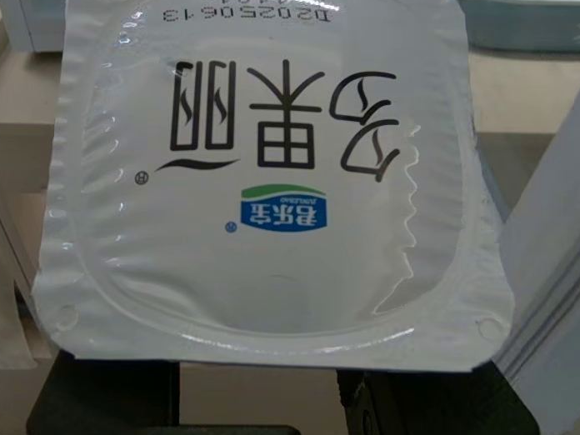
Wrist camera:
Report the point-to-point distance between pixel column 564, row 239 and pixel column 511, row 27.
[a] 26.2 centimetres
[b] 79.2 centimetres
[c] 15.0 centimetres
[d] 45.5 centimetres
[d]
From this vantage point, how far off is pixel column 557, row 93?
[a] 55.5 centimetres
[b] 25.8 centimetres
[a]
I'd like the distance from the camera to pixel column 511, row 27.
[a] 112.2 centimetres
[b] 58.3 centimetres
[b]
What is the distance between the camera and pixel column 56, row 34?
[a] 76.6 centimetres
[b] 50.3 centimetres
[b]
depth of pixel column 41, row 168
[a] 51.1 centimetres
[b] 27.5 centimetres
[c] 94.9 centimetres
[a]
between pixel column 564, row 239 and pixel column 537, row 142 which is further from camera
[a] pixel column 537, row 142
[b] pixel column 564, row 239
[a]
